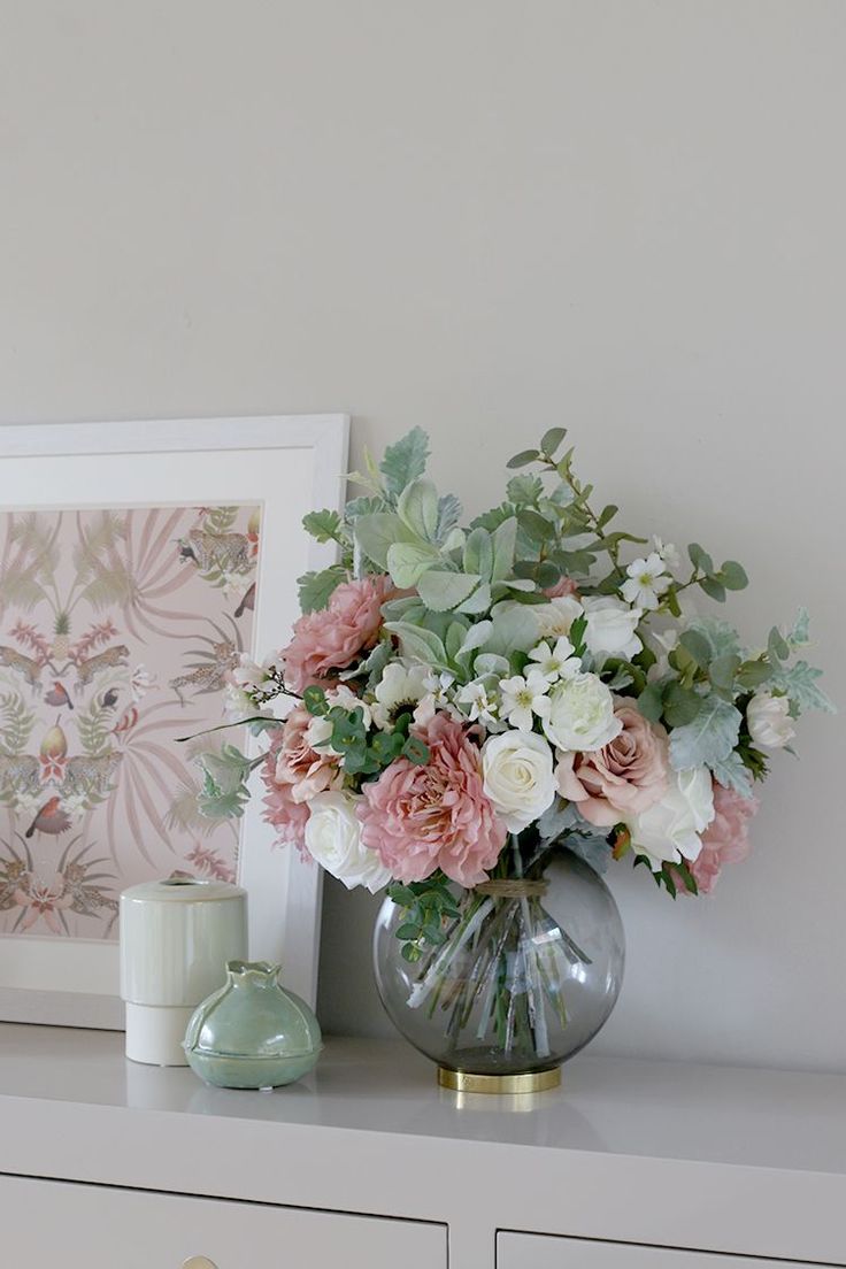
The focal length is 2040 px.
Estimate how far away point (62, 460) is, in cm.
193.7
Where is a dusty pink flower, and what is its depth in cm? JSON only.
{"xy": [433, 812], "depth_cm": 152.0}
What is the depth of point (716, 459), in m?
1.760
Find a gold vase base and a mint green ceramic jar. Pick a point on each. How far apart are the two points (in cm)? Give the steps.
Gold vase base: at (499, 1082), depth ≈ 160.2 cm
Mint green ceramic jar: at (253, 1032), depth ≈ 160.7 cm
Offset across the image ≈ 19.8 cm
Depth offset = 160.7 - 160.2 = 0.5 cm
Straight-line distance = sqrt(offset across the image^2 + depth offset^2) = sqrt(19.8^2 + 0.5^2) = 19.8 cm
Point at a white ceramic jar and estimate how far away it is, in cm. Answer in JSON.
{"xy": [175, 959], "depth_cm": 168.9}
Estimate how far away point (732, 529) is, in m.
1.751
